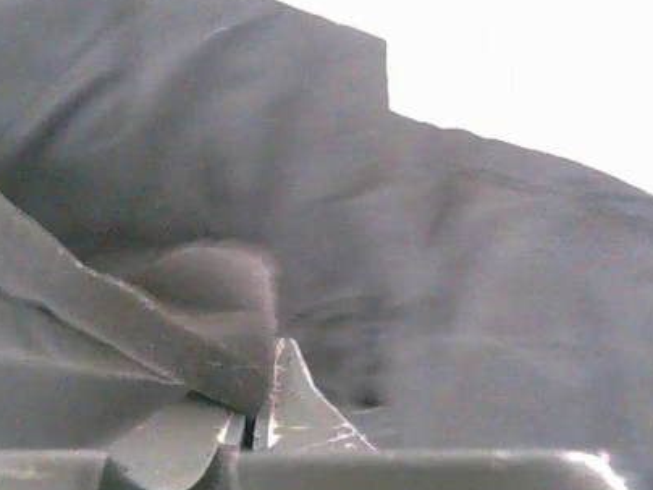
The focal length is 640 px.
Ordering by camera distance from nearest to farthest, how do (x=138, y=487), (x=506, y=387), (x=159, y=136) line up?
(x=138, y=487), (x=159, y=136), (x=506, y=387)

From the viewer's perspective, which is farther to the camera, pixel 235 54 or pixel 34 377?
pixel 235 54

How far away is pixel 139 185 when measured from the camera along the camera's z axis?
28.0cm

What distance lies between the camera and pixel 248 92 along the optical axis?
0.940ft

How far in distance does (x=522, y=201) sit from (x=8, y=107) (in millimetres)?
264

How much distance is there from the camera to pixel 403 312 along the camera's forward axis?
330mm

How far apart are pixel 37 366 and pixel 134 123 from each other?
0.361 ft

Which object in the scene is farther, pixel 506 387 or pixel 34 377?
pixel 506 387

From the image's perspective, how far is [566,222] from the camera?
1.214 ft

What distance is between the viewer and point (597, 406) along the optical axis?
1.237ft

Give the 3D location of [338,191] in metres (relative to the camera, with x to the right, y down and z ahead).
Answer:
(0.005, -0.025, 0.310)

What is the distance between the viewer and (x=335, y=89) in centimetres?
30.4

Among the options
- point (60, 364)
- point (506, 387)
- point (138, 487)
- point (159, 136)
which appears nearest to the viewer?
point (138, 487)

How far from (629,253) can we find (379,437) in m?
0.189

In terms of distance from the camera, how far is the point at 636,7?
35.4 cm

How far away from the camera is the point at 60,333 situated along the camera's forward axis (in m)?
0.232

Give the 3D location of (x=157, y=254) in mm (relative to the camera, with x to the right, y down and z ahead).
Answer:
(-76, 4, 281)

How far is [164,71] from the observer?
273mm

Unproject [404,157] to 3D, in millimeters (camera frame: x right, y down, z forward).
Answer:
(39, -43, 324)

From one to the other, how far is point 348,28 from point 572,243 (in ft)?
0.585

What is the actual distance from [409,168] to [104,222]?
15.1 centimetres

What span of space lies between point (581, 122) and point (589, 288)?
3.74 inches

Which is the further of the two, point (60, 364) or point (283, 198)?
point (283, 198)
